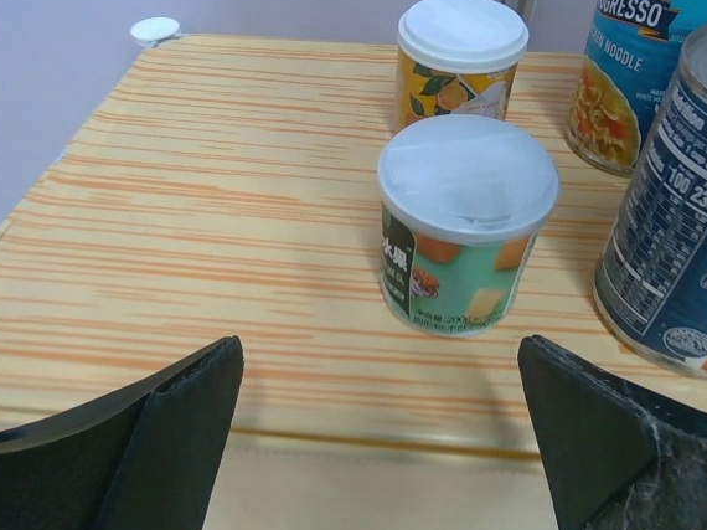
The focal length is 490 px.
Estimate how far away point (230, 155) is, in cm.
28.7
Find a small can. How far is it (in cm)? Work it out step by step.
Pixel: (686, 267)
Edges: (685, 42), (685, 372)
Size in the image = 372 - 42 = 330 px
Physical size ~ 12.5 cm
Distance = focal length * physical size / size in the image = 490 * 12.5 / 330 = 18.6 cm
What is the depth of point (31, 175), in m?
0.46
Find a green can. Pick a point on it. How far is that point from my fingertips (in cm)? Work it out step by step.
Where the fingertips would meet: at (381, 345), depth ~ 14.9 cm
Green can: at (469, 185), depth ~ 17.4 cm
Forward = object depth - fingertip depth = 17.4 - 14.9 = 2.5 cm
Right of the fingertips ~ 3.1 cm
Down from the fingertips ~ -5.4 cm
Distance = sqrt(forward**2 + right**2 + down**2) = sqrt(2.5**2 + 3.1**2 + (-5.4)**2) = 6.7 cm
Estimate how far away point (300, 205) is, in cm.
26.4
